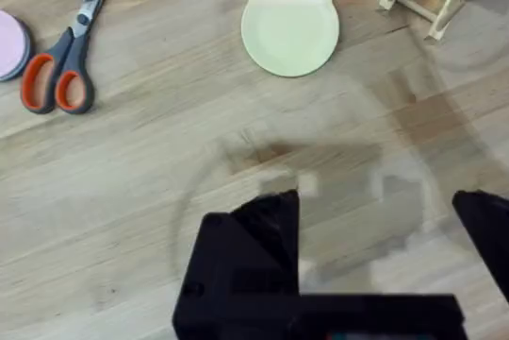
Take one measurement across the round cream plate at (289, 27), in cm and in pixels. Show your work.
Real size ≈ 11.2 cm
Opposite edges: (242, 38), (337, 38)
Apparent size = 337 - 242 = 95 px
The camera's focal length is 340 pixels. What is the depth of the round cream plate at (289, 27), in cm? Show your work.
Distance from the camera = focal length × real size / apparent size = 340 × 11.2 / 95 = 40.1 cm
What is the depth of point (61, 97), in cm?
39.3
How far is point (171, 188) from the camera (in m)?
0.40
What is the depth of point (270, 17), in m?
0.41
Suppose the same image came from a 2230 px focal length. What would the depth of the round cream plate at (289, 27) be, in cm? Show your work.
Distance from the camera = focal length × real size / apparent size = 2230 × 11.2 / 95 = 262.9 cm
